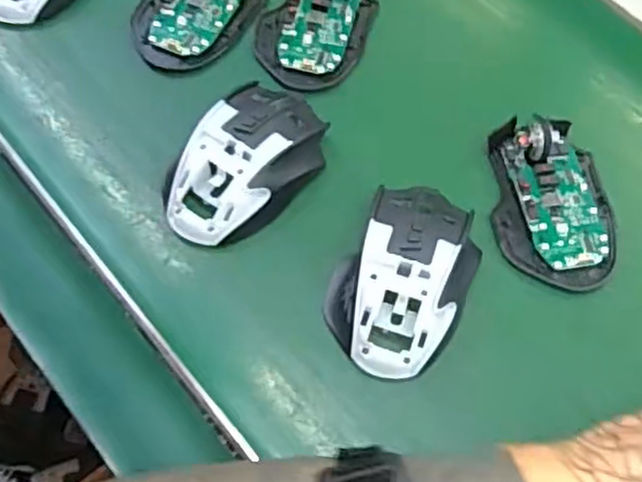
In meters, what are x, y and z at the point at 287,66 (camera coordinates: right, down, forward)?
(-0.023, -0.119, 0.492)

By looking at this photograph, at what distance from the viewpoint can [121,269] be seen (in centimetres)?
42.5

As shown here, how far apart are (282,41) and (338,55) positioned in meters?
0.040

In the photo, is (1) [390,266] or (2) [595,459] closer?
(2) [595,459]

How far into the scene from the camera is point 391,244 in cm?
39.7

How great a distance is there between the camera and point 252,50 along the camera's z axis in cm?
50.1

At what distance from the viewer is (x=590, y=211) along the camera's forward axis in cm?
44.2

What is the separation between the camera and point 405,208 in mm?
419

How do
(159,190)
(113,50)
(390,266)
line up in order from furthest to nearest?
(113,50) > (159,190) > (390,266)

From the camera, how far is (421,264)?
0.393 m

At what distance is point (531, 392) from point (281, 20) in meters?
0.302

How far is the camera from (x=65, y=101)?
48.1 centimetres

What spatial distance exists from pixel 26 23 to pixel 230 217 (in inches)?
8.61

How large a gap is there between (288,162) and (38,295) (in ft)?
0.526

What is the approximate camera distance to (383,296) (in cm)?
39.2

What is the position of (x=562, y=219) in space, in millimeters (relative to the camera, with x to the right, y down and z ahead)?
(148, -13, 440)

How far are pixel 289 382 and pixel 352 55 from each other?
0.770 feet

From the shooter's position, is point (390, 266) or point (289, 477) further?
point (390, 266)

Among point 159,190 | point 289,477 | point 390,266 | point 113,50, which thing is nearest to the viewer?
point 289,477

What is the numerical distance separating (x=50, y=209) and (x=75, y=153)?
0.042 meters

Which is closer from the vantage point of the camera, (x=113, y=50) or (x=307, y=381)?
(x=307, y=381)

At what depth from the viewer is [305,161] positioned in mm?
448

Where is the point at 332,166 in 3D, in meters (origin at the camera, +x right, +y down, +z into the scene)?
(0.007, -0.047, 0.458)
